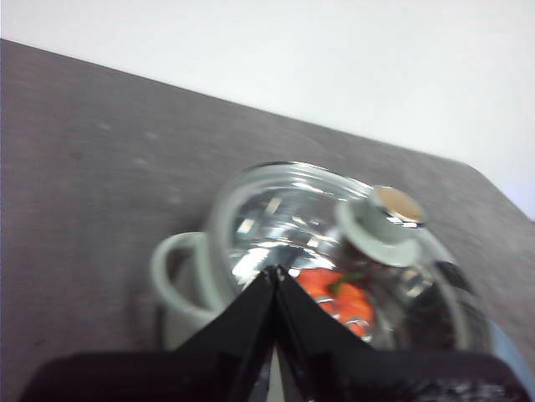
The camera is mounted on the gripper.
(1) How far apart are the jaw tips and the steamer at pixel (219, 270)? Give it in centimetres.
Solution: Measured at the fingertips, my distance to the steamer at pixel (219, 270) is 11.9 cm.
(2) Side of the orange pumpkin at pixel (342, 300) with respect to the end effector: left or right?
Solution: In this image, the orange pumpkin at pixel (342, 300) sits on the gripper's right.
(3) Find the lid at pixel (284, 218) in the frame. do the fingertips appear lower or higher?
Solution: The fingertips are lower in the frame.
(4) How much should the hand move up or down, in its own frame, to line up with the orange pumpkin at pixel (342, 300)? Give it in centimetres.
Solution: In the gripper's own frame, the vertical correction needed to align with the orange pumpkin at pixel (342, 300) is 12.3 cm down.
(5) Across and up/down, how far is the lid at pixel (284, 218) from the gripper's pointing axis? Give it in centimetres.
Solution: Aligning the claw with the lid at pixel (284, 218) in the gripper's own frame takes 1.1 cm right and 7.5 cm down.
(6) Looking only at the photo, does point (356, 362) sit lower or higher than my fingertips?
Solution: Point (356, 362) is lower in the photo.
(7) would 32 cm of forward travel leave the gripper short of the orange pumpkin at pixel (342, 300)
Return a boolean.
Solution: false
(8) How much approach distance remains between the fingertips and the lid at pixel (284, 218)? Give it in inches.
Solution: Measured along the approach axis, the fingertips are short of the lid at pixel (284, 218) by 9.1 in.
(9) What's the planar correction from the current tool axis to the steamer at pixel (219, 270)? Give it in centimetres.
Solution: To center the steamer at pixel (219, 270) on the tool axis, the gripper moves 3.5 cm left and 5.6 cm down.
